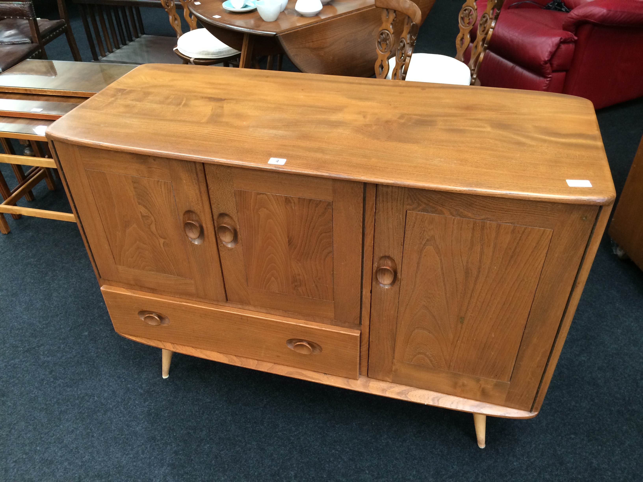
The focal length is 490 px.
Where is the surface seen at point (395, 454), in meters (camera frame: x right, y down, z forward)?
(0.20, 0.57, 1.30)

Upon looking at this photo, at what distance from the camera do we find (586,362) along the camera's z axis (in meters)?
1.51

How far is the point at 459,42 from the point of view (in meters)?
1.94

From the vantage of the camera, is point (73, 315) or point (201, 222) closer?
point (201, 222)

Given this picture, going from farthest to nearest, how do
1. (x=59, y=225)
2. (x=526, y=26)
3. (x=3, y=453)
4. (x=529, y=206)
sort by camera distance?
(x=526, y=26), (x=59, y=225), (x=3, y=453), (x=529, y=206)

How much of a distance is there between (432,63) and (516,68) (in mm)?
943

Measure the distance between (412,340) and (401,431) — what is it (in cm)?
38

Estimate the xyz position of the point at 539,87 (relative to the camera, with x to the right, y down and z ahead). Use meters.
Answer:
(1.15, -0.81, 2.57)

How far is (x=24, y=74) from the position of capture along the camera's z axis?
6.70 feet

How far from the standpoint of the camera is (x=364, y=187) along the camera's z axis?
934mm

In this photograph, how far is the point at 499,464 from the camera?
1.26 m

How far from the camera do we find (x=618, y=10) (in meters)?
2.36

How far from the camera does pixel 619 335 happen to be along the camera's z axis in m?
1.59

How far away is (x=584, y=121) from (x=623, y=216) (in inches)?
37.3

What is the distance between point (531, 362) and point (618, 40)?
222 cm

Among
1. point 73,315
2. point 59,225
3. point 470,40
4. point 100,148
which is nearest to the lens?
point 100,148

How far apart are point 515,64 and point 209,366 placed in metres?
2.30

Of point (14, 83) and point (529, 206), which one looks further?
point (14, 83)

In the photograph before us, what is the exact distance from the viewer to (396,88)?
1.23 m

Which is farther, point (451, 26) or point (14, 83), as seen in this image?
point (451, 26)

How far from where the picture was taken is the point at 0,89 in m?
1.91

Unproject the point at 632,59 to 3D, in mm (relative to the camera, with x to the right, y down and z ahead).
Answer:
(1668, -976, 2625)

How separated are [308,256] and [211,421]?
25.5 inches
